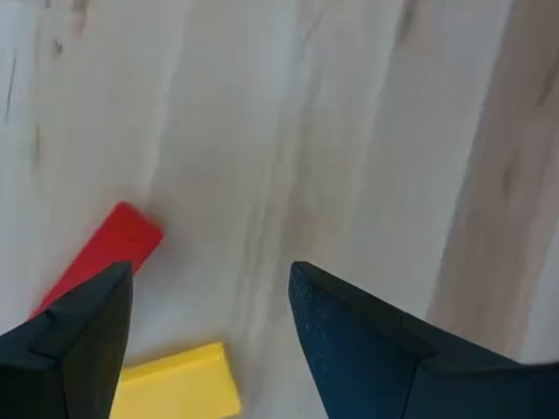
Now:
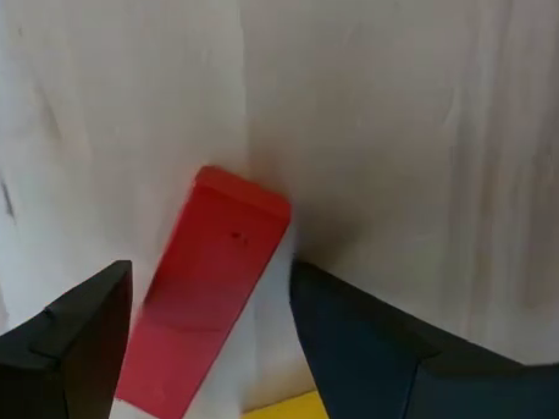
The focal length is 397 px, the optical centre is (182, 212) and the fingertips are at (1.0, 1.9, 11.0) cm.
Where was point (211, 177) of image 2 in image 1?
[124, 207]
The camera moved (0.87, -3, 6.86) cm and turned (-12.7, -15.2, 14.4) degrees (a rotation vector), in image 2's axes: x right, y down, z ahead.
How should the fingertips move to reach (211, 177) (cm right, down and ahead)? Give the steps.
In image 1: (124, 207)
Lens distortion: small
Corrected for the turn = (124, 207) rotated by (12.7, 15.2, -14.4) degrees = (218, 120)
Shift in y = 120 - 177 = -57 px
Pixels from centre = 120 - 212 = -92 px
Depth = (focal length · move down - pixels from centre · move ahead) / shift = (397 · (-3) - (-92) · 6.86) / (-57) = (-1191 - (-631.12)) / (-57) = -559.88 / (-57) = 9.8 cm
Right of the camera = (x - centre x) · depth / focal length = (211 - 182) · 9.8 / 397 = 0.7 cm
Down from the camera = (y - centre y) · depth / focal length = (177 - 212) · 9.8 / 397 = -0.9 cm
Offset = (right, down, depth) - fingertips = (0.7, -0.9, 9.8) - (1.0, 1.9, 11.0) = (-0.3, -2.8, -1.2) cm
Between the fingers? no
